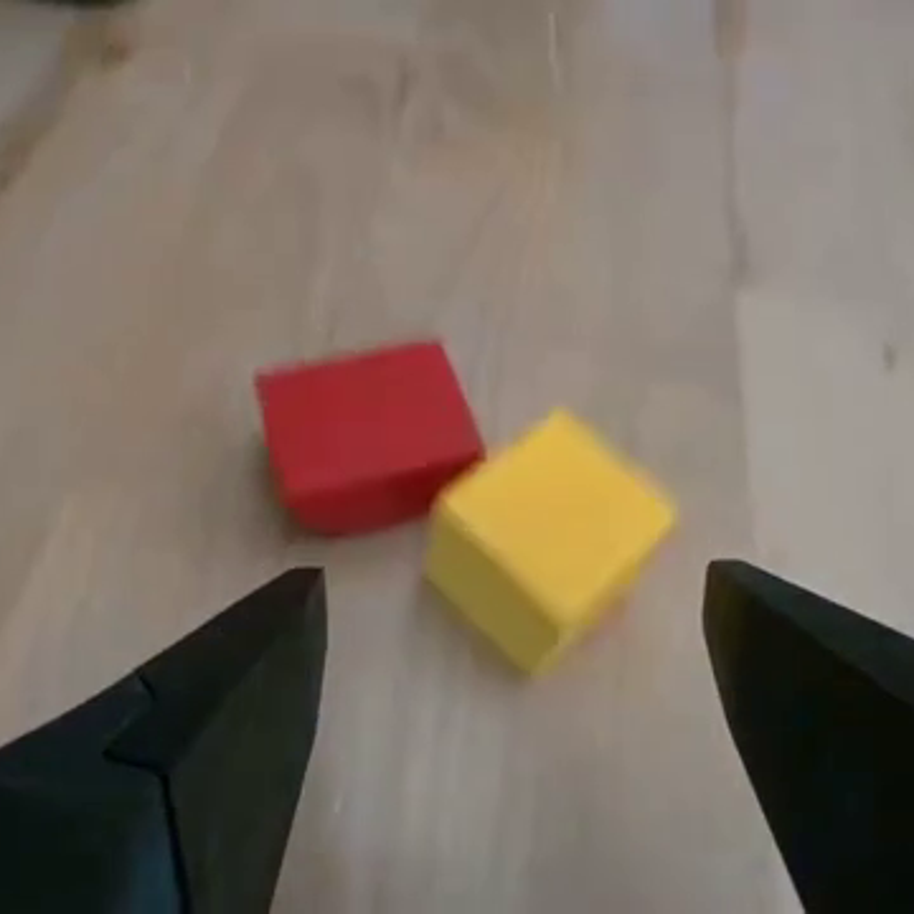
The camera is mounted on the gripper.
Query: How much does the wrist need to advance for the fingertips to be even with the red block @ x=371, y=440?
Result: 4.7 cm.
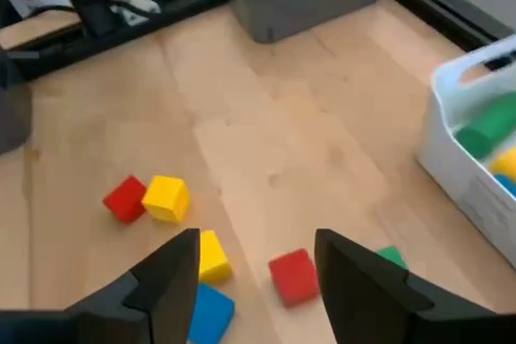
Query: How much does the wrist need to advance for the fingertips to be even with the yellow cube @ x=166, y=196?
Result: 17.8 cm.
